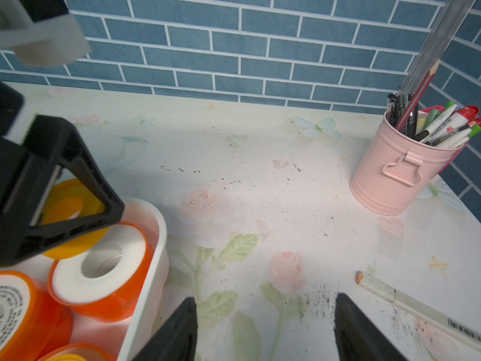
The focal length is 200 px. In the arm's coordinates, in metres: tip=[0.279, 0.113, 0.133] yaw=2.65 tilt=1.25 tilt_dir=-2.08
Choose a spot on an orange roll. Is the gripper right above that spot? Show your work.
Orange roll: pixel (20, 324)
Spot straight below the gripper: (252, 353)
Gap right in the image ≈ -0.163 m
Gap up in the image ≈ 0.004 m
Image right, in the arm's axes = (cos(yaw), sin(yaw)) = (cos(2.65), sin(2.65)) = (-0.882, 0.472)
Image up, in the arm's axes = (-sin(yaw), cos(yaw)) = (-0.472, -0.882)
Move = gap right * image right + gap up * image up = -0.163 * (-0.882, 0.472) + 0.004 * (-0.472, -0.882) = (0.142, -0.080) m
Target = tip + move = (0.279, 0.113) + (0.142, -0.080) = (0.421, 0.033) m
Distance to move = sqrt(0.142^2 + (-0.080)^2) = 0.163 m
Lined up (within 0.02 m)? 0.163 >= 0.02, so no
